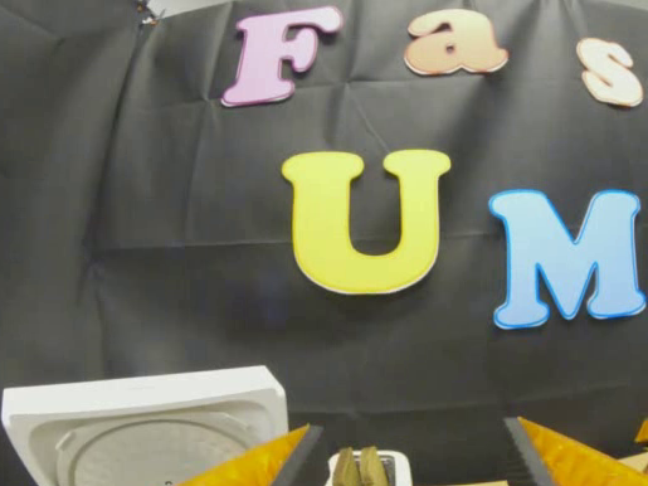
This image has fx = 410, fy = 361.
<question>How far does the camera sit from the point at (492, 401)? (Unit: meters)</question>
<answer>0.742 meters</answer>
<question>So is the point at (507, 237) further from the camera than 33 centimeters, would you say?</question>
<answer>Yes</answer>
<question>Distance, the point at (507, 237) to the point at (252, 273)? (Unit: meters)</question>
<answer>0.555 meters</answer>
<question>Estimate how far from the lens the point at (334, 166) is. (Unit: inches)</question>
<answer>34.3 inches</answer>
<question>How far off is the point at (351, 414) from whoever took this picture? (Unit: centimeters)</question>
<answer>78.9 centimeters</answer>
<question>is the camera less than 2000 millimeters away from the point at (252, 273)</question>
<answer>Yes</answer>
